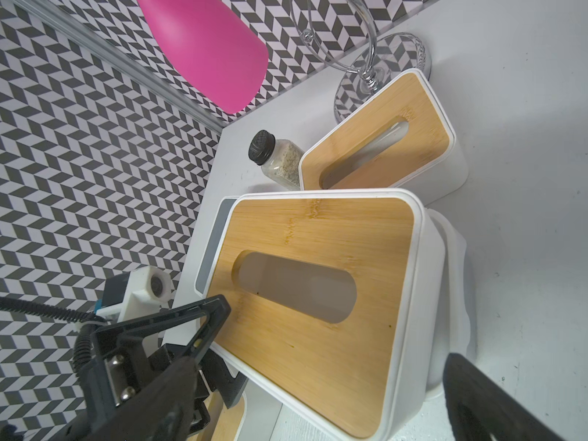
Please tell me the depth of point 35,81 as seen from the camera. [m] 0.531 m
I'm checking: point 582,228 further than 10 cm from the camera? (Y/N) Y
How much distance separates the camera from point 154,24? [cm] 21.9 cm
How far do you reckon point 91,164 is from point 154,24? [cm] 51.3 cm
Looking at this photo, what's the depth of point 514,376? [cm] 18.4 cm
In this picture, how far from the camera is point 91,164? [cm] 59.1 cm
